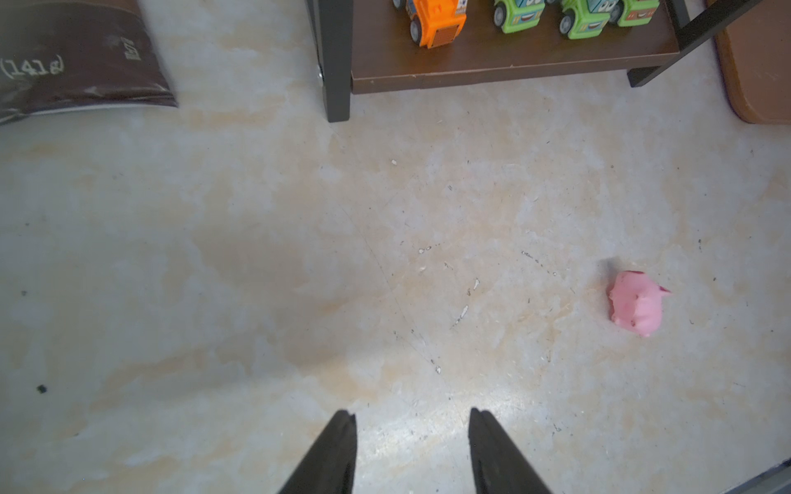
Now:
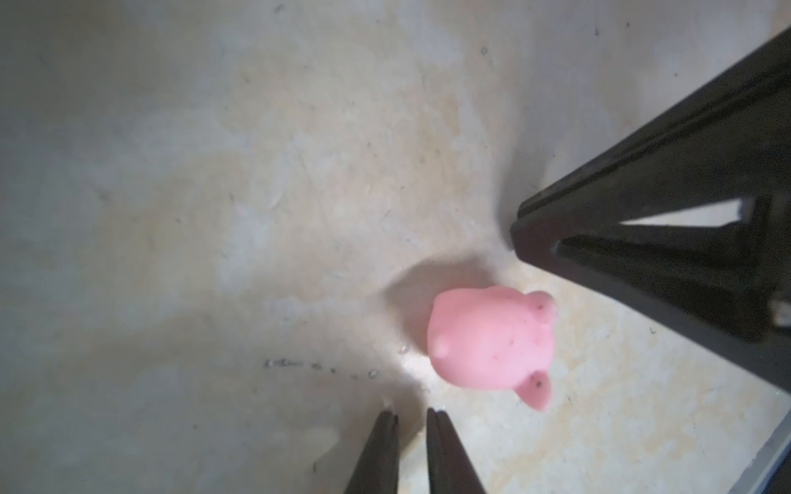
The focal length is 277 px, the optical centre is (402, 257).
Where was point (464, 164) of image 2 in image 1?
[600, 205]
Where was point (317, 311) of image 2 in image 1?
[541, 240]
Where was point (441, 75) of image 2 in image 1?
[595, 171]
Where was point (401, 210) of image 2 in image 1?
[574, 214]
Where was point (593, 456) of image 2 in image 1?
[653, 377]
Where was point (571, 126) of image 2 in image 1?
[647, 204]
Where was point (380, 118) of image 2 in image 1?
[572, 181]
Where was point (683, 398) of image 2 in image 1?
[715, 378]
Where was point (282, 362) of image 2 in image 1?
[527, 253]
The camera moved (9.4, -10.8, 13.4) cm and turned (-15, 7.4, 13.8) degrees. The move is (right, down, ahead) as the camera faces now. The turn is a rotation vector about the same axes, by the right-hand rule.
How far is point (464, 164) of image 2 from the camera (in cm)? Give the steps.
In image 1: (600, 205)
Lens distortion: small
Corrected for the turn = (600, 205) rotated by (15, -7.4, -13.8) degrees = (541, 88)
Disparity in x = 541 − 464 = 77 px
Pixels from centre = 541 − 402 = 139 px
Depth = (focal length × move right − pixels from centre × move ahead) / disparity = (277 × 9.4 − 139 × 13.4) / 77 = (2603.8 − 1862.6) / 77 = 741.2 / 77 = 9.6 cm
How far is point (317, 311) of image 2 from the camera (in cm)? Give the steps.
In image 1: (541, 240)
Lens distortion: small
Corrected for the turn = (541, 240) rotated by (15, -7.4, -13.8) degrees = (490, 138)
Disparity in x = 490 − 317 = 173 px
Pixels from centre = 490 − 402 = 88 px
Depth = (focal length × move right − pixels from centre × move ahead) / disparity = (277 × 9.4 − 88 × 13.4) / 173 = (2603.8 − 1179.2) / 173 = 1424.6 / 173 = 8.2 cm
